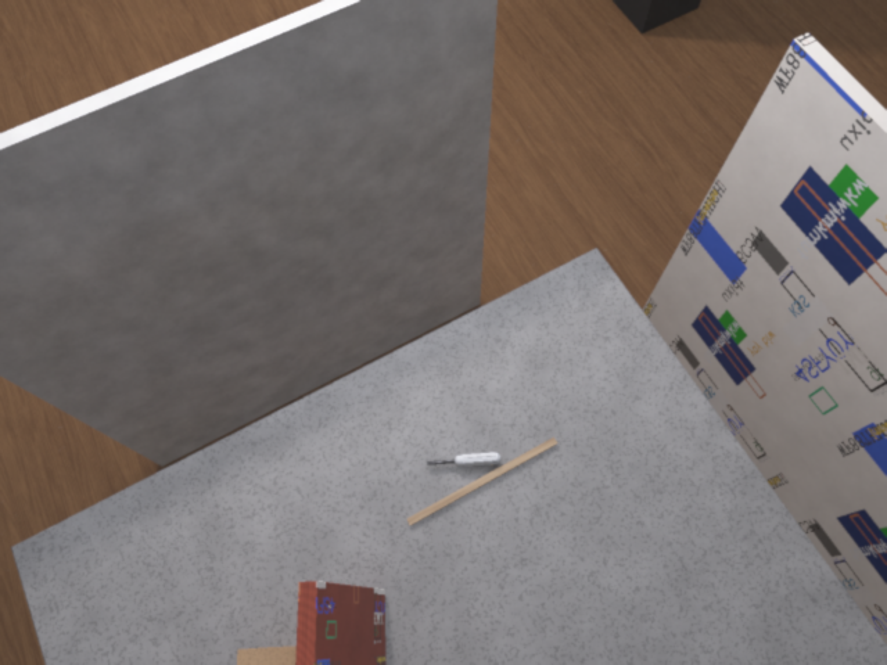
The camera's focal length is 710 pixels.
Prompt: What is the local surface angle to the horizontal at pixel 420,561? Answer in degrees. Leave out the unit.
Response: 0

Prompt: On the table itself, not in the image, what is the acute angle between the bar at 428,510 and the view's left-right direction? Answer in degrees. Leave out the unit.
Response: 29

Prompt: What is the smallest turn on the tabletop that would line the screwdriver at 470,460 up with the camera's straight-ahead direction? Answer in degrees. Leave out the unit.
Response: 89

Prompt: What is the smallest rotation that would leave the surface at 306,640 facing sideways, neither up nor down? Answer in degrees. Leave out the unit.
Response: 75

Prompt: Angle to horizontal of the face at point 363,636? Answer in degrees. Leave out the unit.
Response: 75

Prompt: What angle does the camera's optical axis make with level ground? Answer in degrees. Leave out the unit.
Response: 67

